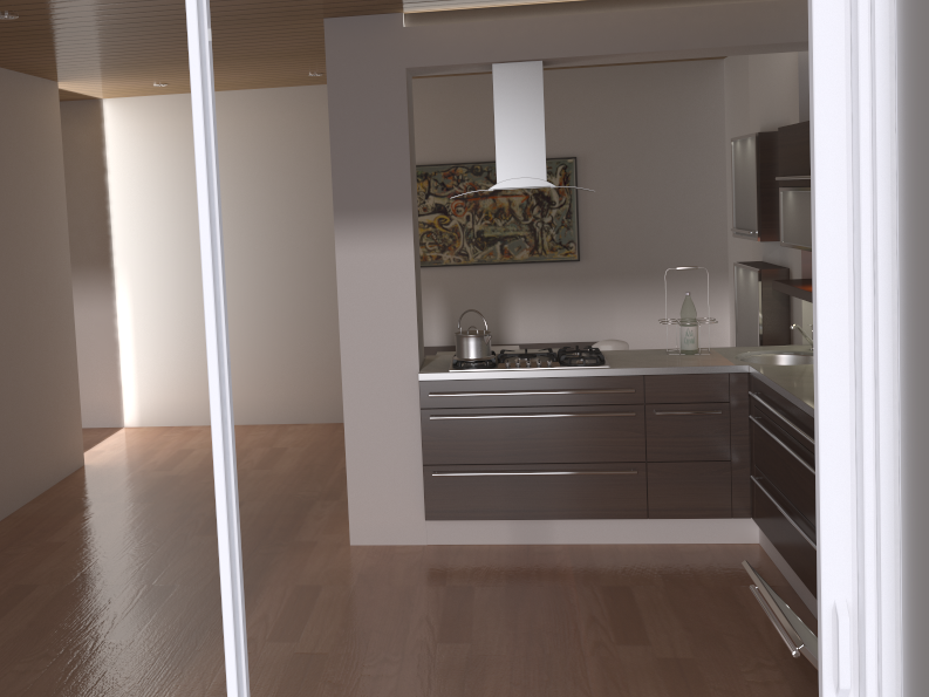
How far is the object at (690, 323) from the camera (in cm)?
538.8
